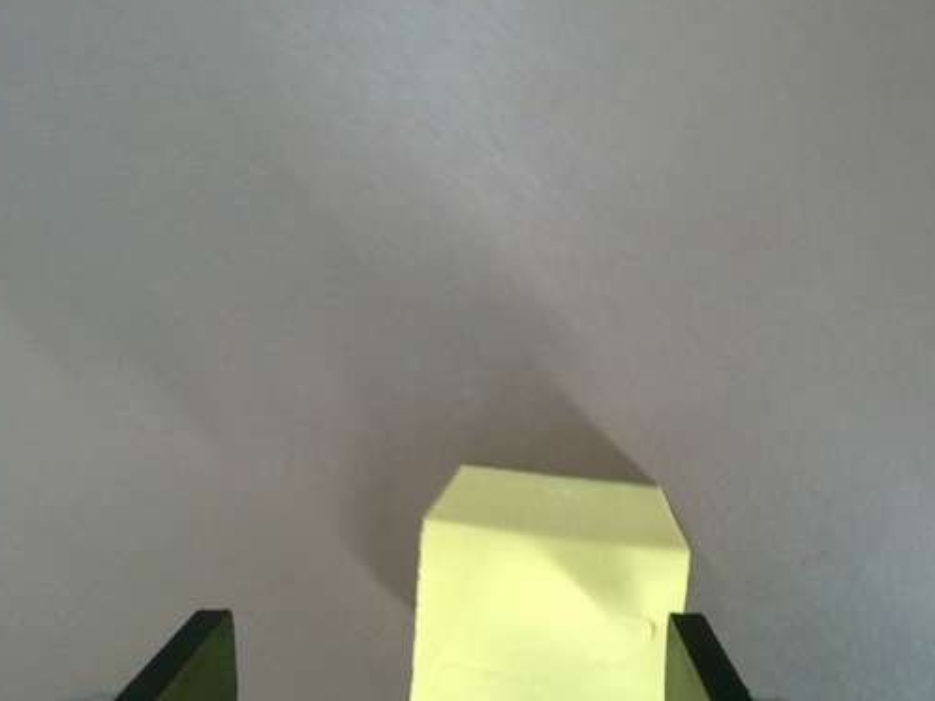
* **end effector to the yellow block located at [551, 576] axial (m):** 0.006
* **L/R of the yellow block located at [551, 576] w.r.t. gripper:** right
